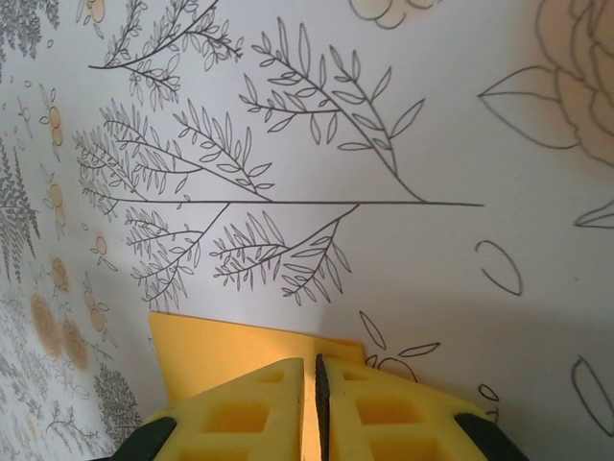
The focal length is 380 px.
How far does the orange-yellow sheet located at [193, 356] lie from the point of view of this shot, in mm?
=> 130 mm.
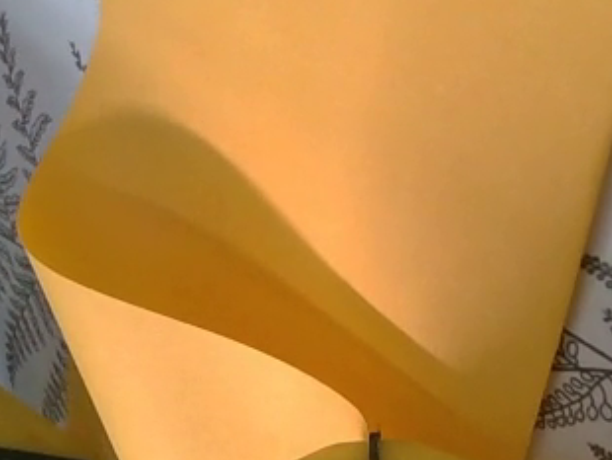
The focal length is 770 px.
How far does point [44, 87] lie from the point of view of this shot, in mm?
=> 155 mm.
